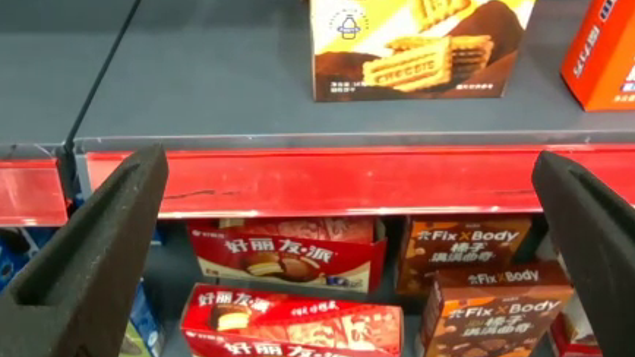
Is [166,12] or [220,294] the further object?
[220,294]

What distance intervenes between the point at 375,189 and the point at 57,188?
190 millimetres

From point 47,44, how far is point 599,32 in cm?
37.3

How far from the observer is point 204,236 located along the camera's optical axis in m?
0.54

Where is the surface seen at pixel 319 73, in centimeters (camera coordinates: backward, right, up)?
(-28.9, 0.1, 6.3)

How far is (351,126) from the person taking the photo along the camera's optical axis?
0.939 feet

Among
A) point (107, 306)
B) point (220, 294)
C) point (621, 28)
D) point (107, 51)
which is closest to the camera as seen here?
point (107, 306)

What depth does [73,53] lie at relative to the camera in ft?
1.13

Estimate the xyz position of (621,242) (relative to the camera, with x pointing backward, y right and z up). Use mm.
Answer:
(-89, 57, -12)

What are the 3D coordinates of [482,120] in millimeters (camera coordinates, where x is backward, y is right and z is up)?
(-289, 100, 35)

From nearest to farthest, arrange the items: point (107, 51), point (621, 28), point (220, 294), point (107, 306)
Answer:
point (107, 306)
point (621, 28)
point (107, 51)
point (220, 294)

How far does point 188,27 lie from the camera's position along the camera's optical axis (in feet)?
1.20

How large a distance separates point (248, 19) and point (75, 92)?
0.14m

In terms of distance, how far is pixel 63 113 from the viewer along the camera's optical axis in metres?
0.30

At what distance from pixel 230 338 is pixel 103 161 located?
0.942 feet

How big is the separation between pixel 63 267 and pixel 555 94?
0.31 metres

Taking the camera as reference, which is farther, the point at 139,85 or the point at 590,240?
the point at 139,85

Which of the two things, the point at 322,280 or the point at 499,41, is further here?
the point at 322,280

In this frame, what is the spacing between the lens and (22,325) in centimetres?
7.0

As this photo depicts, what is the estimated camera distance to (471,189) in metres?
0.30

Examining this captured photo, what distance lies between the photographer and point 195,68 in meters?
0.33

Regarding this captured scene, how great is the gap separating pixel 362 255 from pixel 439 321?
0.11 meters

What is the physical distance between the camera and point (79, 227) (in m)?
0.09
